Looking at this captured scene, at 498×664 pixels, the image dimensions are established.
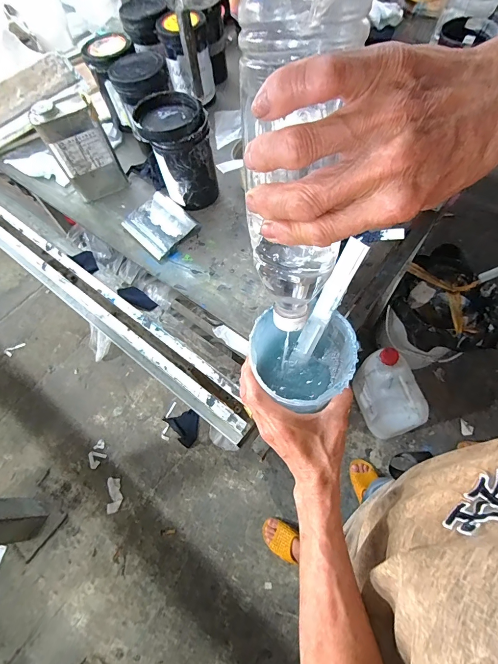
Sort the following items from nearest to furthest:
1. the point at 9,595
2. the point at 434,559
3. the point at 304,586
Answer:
the point at 434,559, the point at 304,586, the point at 9,595

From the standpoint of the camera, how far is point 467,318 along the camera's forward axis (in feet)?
3.25

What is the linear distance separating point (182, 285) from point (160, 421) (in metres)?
0.80

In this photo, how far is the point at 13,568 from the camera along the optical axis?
3.383 feet

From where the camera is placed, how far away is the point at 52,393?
1291 mm

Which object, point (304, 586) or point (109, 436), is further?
point (109, 436)

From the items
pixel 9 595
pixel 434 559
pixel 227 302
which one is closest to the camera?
pixel 434 559

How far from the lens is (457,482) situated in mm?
288

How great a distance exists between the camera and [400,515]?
31.9 centimetres

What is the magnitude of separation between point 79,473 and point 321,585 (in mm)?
1126

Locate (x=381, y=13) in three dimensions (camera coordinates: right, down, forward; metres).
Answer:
(0.348, -0.838, 0.863)

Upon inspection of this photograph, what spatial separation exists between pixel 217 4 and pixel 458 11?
1.865 ft

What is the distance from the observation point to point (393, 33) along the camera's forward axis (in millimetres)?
911

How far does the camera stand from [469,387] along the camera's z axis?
122.7cm

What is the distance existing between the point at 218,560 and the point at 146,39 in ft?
4.62

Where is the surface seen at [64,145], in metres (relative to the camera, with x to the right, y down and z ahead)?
(-0.331, -0.336, 0.590)

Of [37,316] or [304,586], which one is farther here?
[37,316]

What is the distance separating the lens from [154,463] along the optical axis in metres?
1.18

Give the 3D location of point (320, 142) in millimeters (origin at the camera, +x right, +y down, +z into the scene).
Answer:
(33, -88, 153)

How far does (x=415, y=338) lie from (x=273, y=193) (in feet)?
3.11

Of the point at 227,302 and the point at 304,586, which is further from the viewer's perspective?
the point at 227,302

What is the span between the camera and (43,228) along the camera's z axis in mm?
660

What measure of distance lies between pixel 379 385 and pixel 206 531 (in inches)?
28.80
